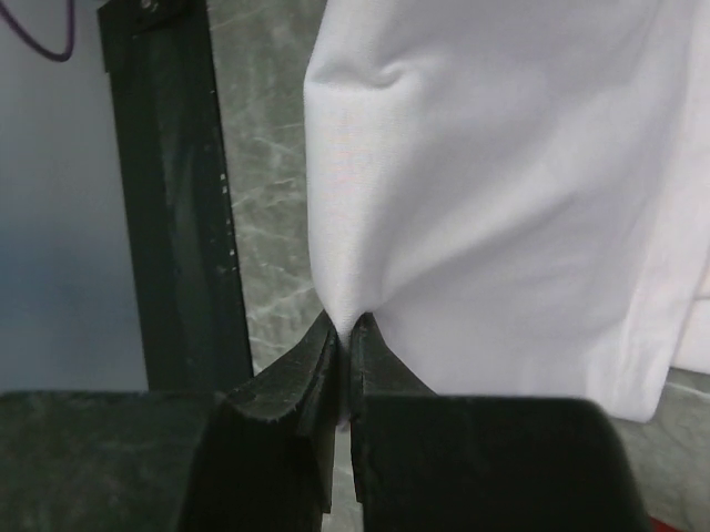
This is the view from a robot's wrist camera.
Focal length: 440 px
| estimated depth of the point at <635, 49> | 0.200 m |
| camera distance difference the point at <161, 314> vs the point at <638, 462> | 0.146 m |
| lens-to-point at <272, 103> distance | 0.342 m |
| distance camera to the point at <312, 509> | 0.073 m |
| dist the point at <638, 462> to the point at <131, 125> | 0.468 m |
